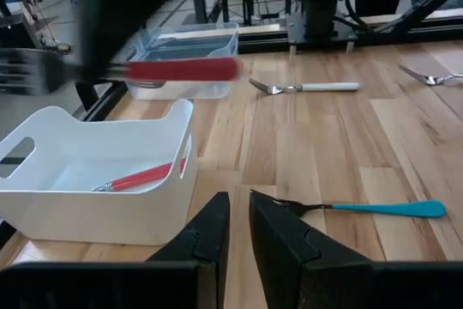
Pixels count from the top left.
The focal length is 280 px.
**Question:** What's the distance from the claw tips to the teal-handled fork, in cm?
**Answer:** 23.3

**Question:** Euclidean distance, fingertips → the white bin at column 87, row 154, in cm?
**Answer:** 31.1

